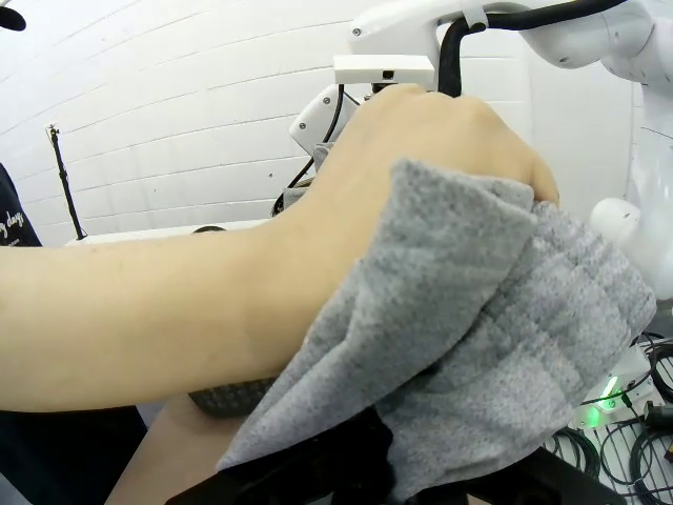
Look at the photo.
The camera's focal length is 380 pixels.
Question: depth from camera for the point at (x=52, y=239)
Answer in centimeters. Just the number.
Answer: 215.6

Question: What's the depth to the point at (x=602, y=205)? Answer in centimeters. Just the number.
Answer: 58.5

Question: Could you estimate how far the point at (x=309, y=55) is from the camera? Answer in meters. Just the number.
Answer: 1.507

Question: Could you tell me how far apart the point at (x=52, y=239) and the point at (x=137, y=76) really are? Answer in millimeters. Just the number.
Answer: 1380

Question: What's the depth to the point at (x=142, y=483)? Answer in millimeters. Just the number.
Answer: 445

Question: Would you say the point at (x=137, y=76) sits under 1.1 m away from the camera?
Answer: no

